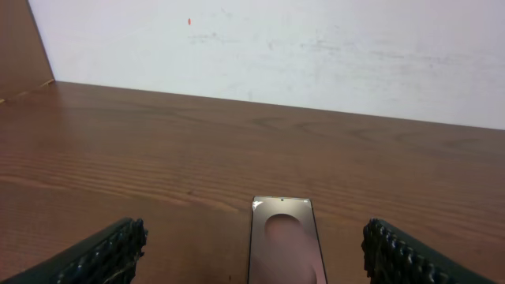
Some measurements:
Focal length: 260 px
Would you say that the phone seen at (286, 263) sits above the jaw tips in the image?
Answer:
No.
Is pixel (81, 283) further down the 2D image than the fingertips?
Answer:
Yes.
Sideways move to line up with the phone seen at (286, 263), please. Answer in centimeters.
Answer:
Right by 3.4 cm.
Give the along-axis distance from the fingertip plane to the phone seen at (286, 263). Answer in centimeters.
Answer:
About 11.2 cm.
